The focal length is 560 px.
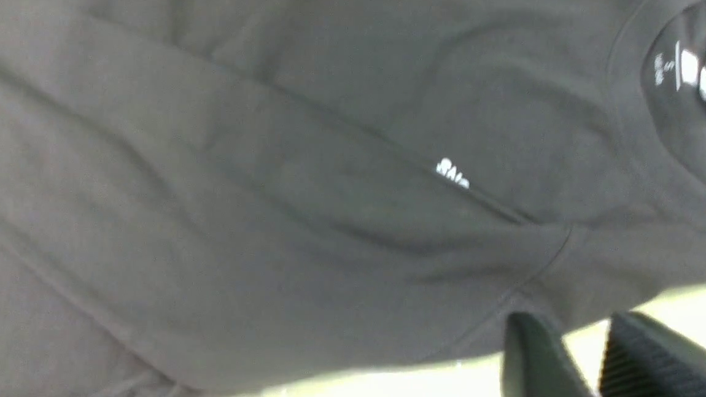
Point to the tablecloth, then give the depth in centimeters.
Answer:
(676, 308), 31.7 centimeters

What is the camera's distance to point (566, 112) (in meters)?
0.35

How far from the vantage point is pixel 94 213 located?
1.128 ft

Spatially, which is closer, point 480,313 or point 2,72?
point 480,313

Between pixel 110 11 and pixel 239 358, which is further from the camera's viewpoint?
pixel 110 11

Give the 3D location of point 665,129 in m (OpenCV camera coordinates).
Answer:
(0.196, -0.043, 0.345)

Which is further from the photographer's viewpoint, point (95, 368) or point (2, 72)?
point (2, 72)

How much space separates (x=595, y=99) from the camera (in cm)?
35.3

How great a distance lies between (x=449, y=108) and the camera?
35.6cm

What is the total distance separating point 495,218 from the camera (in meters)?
0.34

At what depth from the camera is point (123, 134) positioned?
357 millimetres

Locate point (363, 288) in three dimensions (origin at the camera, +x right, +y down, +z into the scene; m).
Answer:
(0.006, 0.053, 0.327)

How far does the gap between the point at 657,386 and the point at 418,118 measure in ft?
0.92

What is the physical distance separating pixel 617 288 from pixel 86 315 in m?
0.31

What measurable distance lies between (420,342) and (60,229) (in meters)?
0.22

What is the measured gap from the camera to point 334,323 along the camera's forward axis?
1.057 ft

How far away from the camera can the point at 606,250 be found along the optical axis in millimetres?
328

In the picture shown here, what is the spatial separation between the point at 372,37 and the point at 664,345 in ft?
1.02
